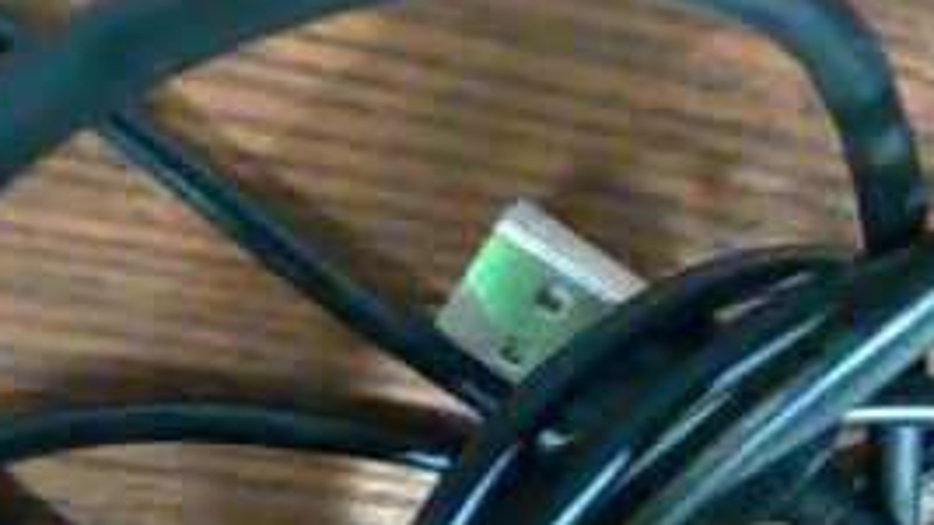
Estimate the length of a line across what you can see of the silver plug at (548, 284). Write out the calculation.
True span ≈ 1.2 cm
Endpoints: (493, 366), (579, 239)
Apparent span = √((579 - 493)² + (366 - 239)²) = 153 px
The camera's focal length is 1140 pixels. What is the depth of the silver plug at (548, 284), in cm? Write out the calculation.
Distance = focal length × true span / apparent span = 1140 × 1.2 / 153 = 8.9 cm
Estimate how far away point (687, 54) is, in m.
0.09
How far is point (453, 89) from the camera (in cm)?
8.9
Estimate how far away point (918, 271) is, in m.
0.08
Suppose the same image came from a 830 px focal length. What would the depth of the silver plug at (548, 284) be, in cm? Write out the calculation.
Distance = focal length × true span / apparent span = 830 × 1.2 / 153 = 6.5 cm
